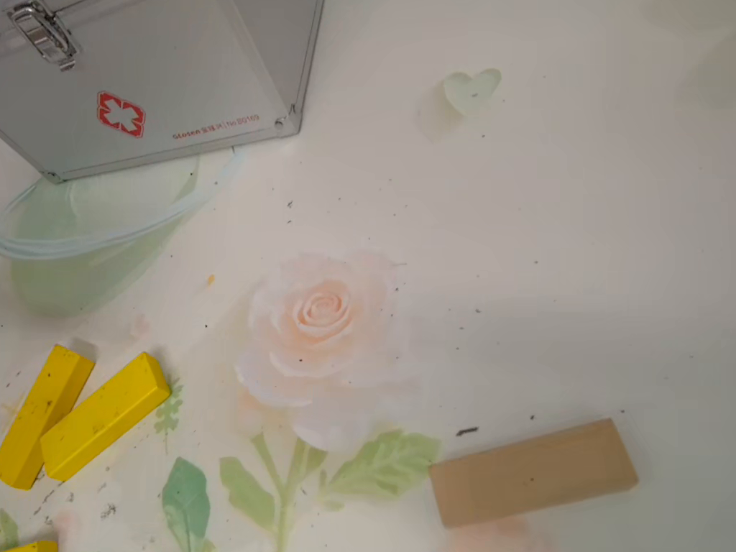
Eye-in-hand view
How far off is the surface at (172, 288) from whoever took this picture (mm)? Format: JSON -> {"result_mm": 324}
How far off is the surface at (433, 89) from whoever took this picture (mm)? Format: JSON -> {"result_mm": 345}
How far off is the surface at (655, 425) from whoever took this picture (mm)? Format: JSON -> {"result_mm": 218}
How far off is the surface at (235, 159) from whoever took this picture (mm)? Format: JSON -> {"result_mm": 368}
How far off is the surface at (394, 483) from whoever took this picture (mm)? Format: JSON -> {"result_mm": 228}
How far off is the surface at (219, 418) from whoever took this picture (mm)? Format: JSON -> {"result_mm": 268}
